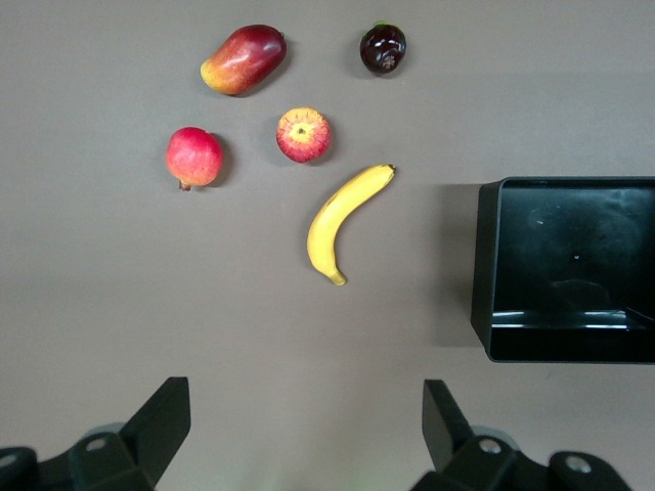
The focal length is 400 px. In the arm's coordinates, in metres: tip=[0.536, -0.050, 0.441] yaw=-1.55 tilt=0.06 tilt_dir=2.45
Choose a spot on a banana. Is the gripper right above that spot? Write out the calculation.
Banana: pixel (374, 178)
Where the gripper would land: (335, 252)
Offset right in the image ≈ 0.055 m
Offset up in the image ≈ 0.106 m
Image right, in the arm's axes = (cos(yaw), sin(yaw)) = (cos(-1.55), sin(-1.55)) = (0.021, -1.000)
Image up, in the arm's axes = (-sin(yaw), cos(yaw)) = (1.000, 0.021)
Move = offset right × image right + offset up × image up = 0.055 × (0.021, -1.000) + 0.106 × (1.000, 0.021) = (0.107, -0.053) m
Goal = tip + move = (0.536, -0.050) + (0.107, -0.053) = (0.643, -0.103) m
Length of the move = √(0.107² + (-0.053)²) = 0.119 m
Lined up (within 0.02 m)? 0.119 ≥ 0.02, so no
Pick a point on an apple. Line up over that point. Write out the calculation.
Apple: pixel (303, 128)
Where the gripper would land: (335, 252)
Offset right in the image ≈ -0.037 m
Offset up in the image ≈ 0.171 m
Image right, in the arm's axes = (cos(yaw), sin(yaw)) = (cos(-1.55), sin(-1.55)) = (0.021, -1.000)
Image up, in the arm's axes = (-sin(yaw), cos(yaw)) = (1.000, 0.021)
Move = offset right × image right + offset up × image up = -0.037 × (0.021, -1.000) + 0.171 × (1.000, 0.021) = (0.170, 0.041) m
Goal = tip + move = (0.536, -0.050) + (0.170, 0.041) = (0.706, -0.009) m
Length of the move = √(0.170² + 0.041²) = 0.175 m
Lined up already (within 0.02 m)? 0.175 ≥ 0.02, so no
